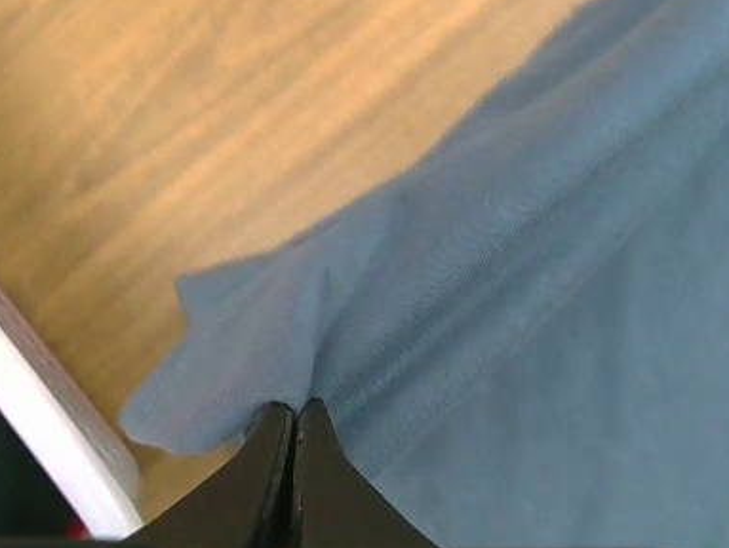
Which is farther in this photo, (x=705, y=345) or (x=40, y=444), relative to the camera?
(x=705, y=345)

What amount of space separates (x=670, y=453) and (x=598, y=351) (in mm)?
47

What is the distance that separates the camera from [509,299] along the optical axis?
10.41 inches

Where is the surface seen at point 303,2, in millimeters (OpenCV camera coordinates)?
(-24, -103, 289)

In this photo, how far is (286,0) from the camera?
0.949 feet

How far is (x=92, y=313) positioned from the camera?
29.3 cm

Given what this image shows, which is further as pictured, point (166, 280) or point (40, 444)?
point (166, 280)

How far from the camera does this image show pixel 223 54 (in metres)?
0.291

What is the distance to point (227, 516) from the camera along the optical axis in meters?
0.084

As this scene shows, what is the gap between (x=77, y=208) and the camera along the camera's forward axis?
0.294m

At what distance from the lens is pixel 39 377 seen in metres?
0.184

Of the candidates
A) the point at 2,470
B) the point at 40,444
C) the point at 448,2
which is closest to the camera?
the point at 40,444

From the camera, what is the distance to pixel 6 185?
0.972 feet

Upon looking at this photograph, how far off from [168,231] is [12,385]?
0.392ft

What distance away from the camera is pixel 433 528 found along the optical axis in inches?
10.91

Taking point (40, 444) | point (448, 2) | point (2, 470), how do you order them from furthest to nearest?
point (448, 2), point (2, 470), point (40, 444)

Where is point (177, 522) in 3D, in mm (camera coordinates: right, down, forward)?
(-21, 28, 82)

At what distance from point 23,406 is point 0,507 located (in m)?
0.100

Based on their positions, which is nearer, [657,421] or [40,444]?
[40,444]

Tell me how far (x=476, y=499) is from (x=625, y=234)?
11.1 cm

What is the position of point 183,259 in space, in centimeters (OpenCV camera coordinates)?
(-7.1, -0.5, 29.1)

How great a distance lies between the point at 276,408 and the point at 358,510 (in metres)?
0.050

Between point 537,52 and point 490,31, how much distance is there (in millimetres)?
19
